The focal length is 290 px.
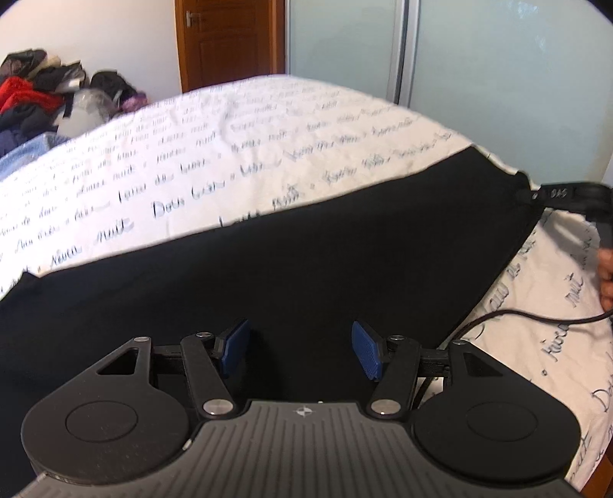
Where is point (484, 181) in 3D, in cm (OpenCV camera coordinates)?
(20.3, -8.8, 27.1)

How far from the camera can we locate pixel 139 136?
1.287ft

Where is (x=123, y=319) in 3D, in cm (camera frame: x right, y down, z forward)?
(-11.4, 3.8, 15.3)

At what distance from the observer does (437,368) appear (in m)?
0.088

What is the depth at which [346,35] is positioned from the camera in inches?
35.30

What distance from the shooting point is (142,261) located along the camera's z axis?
194mm

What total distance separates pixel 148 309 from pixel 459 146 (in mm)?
427

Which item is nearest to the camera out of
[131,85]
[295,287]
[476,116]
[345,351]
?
[345,351]

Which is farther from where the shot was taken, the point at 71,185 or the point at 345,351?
the point at 71,185

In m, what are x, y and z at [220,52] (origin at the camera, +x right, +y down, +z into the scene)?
(-0.695, -1.740, 1.895)

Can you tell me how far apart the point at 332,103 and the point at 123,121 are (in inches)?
17.13

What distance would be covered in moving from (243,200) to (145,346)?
195mm

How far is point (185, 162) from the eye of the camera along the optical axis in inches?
12.27

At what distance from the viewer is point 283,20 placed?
113.8 cm

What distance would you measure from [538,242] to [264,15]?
2.698 metres

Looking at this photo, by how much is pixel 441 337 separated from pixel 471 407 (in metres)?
0.106

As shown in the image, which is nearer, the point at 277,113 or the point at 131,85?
the point at 277,113

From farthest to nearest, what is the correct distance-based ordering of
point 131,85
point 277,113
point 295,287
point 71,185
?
1. point 131,85
2. point 277,113
3. point 71,185
4. point 295,287

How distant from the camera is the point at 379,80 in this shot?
88.9cm

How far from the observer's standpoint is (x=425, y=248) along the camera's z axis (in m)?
0.202

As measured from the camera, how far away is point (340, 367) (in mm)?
144

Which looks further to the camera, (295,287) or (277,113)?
(277,113)

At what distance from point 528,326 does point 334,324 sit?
0.482 ft
